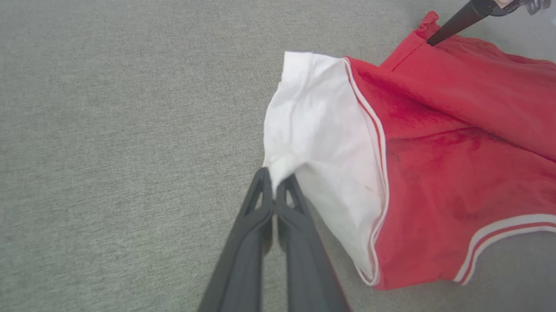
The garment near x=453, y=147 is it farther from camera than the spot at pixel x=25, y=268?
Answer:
yes
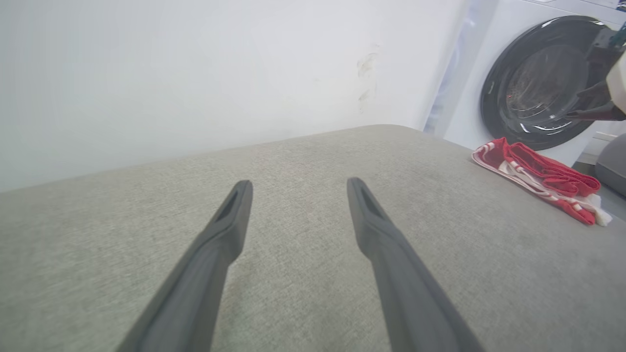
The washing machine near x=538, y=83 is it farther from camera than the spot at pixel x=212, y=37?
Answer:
yes
